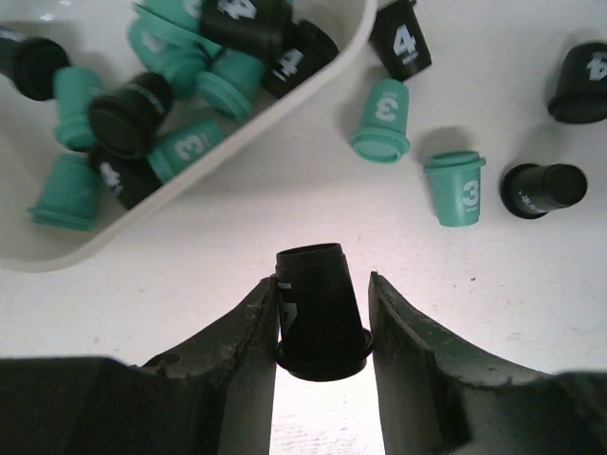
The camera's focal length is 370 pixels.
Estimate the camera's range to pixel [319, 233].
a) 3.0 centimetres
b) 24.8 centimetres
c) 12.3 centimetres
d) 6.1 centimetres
b)
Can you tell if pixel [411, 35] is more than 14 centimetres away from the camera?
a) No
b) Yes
b)
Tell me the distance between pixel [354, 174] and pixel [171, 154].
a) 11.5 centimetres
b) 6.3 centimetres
a)
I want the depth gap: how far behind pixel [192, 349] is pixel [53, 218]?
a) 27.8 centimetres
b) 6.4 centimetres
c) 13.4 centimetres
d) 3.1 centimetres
c)
